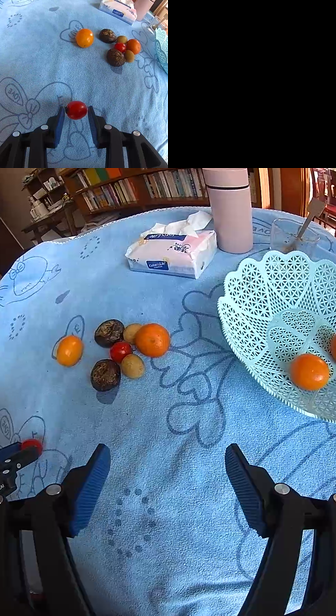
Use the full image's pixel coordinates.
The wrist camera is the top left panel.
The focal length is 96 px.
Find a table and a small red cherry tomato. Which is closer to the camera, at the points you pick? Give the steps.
Table: at (30, 59), depth ≈ 16.8 cm
Small red cherry tomato: at (76, 110), depth ≈ 12.0 cm
Depths: 12.0 < 16.8
Closer to the camera: small red cherry tomato
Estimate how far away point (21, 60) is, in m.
0.165
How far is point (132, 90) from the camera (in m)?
0.174
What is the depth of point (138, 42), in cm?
18.2
